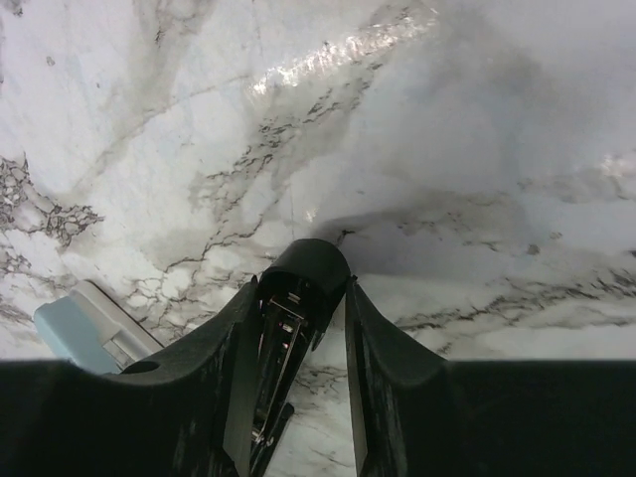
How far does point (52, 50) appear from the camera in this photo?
169 mm

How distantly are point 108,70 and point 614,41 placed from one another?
174 mm

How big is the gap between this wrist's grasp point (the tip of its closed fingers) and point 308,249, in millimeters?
16

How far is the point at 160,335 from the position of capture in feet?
0.855

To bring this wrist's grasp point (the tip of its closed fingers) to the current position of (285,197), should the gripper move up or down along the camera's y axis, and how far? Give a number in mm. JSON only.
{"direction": "up", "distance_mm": 37}

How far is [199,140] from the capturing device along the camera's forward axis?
0.526 feet

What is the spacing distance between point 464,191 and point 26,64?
0.203 meters

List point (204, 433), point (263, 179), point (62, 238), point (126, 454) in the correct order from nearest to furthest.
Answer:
point (126, 454), point (204, 433), point (263, 179), point (62, 238)

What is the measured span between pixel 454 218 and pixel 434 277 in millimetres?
27

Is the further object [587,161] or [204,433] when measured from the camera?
[587,161]

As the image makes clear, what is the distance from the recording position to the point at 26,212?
0.253m

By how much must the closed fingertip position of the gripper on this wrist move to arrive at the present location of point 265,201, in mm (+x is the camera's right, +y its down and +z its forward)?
(-17, -36, 13)

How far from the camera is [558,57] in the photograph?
0.097 metres

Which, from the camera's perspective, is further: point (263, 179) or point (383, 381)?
point (263, 179)

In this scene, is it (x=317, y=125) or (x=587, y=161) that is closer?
(x=587, y=161)

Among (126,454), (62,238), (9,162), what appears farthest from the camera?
(62,238)

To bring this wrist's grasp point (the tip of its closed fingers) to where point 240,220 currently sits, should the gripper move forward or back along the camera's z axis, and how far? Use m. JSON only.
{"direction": "forward", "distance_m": 0.024}

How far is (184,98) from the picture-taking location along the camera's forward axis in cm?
15.3

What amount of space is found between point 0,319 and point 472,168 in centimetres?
46.4

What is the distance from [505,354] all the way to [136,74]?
0.184 metres

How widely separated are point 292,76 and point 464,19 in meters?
0.055

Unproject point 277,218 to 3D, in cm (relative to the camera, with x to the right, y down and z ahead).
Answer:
(-1.8, -0.9, 16.4)

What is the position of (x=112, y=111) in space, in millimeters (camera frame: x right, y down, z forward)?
(-93, -57, 173)

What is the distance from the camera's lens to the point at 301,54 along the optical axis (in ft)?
0.407

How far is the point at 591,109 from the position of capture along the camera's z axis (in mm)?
100

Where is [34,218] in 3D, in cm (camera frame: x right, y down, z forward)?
(-18.7, -1.5, 25.2)

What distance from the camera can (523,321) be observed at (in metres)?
0.140
